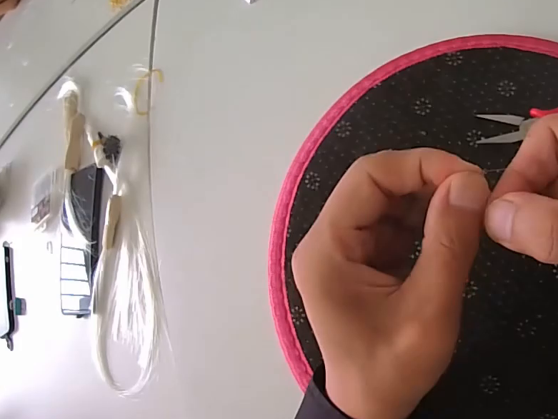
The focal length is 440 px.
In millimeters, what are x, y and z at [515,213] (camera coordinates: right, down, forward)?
(82, 1, 138)

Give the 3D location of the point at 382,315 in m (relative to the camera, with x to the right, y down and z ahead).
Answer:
(0.040, 0.041, 0.164)

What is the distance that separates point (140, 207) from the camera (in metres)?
0.423

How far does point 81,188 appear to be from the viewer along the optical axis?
0.485 metres

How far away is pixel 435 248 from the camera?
153 mm

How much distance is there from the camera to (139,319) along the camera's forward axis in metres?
0.396

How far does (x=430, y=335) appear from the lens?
153 mm

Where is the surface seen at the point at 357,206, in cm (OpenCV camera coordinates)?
(2.9, -0.1, 16.3)

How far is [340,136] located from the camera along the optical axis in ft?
0.990

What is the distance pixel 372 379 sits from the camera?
0.547 feet

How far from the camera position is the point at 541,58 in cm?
23.7

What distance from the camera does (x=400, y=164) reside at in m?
0.160
